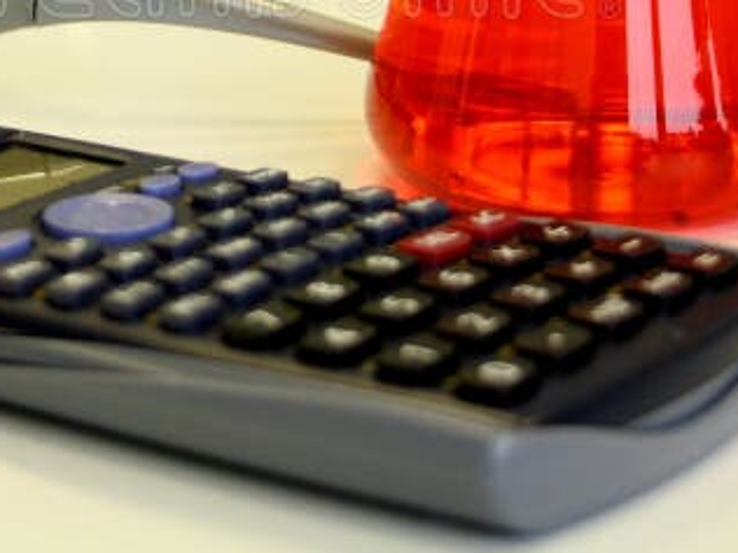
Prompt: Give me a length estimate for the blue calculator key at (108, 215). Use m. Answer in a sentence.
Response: It's 0.018 m long.

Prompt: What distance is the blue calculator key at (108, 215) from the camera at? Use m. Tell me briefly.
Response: 0.452 m, roughly.

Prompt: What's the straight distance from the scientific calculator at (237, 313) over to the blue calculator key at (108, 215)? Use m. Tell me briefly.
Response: Roughly 0.038 m in a straight line.

